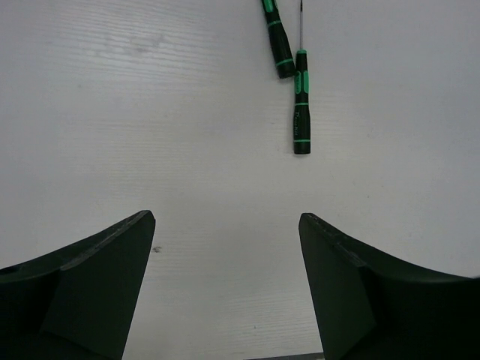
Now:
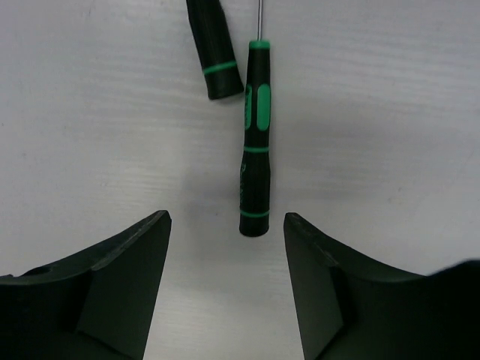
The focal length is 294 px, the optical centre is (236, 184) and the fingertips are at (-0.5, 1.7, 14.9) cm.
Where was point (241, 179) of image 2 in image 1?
[294, 121]
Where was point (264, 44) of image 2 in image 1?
[304, 51]
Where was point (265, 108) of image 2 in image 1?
[307, 82]
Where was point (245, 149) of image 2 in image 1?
[296, 104]
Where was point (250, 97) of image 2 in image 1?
[299, 77]
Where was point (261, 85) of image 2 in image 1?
[304, 70]
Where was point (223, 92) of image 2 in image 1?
[289, 73]
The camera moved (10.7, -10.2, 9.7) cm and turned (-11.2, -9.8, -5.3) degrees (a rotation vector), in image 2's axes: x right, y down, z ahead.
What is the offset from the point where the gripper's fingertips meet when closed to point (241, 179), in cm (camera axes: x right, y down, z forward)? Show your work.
Same point in image 1: (294, 121)
Lens distortion: small
Corrected for the turn = (294, 121) rotated by (11.2, 9.8, 5.3) degrees = (364, 61)
Shift in x = 364 − 241 = 123 px
Pixels from centre = 364 − 236 = 128 px
Depth = (focal length × move right − pixels from centre × move ahead) / shift = (294 × 10.7 − 128 × 9.7) / 123 = (3145.8 − 1241.6) / 123 = 1904.2 / 123 = 15.5 cm
Right of the camera = (x − centre x) × depth / focal length = (241 − 236) × 15.5 / 294 = 0.3 cm
Down from the camera = (y − centre y) × depth / focal length = (179 − 184) × 15.5 / 294 = -0.3 cm
Offset = (right, down, depth) − fingertips = (0.3, -0.3, 15.5) − (-0.5, 1.7, 14.9) = (0.8, -2.0, 0.6) cm
If I closed now, would that point be between the fingertips? no
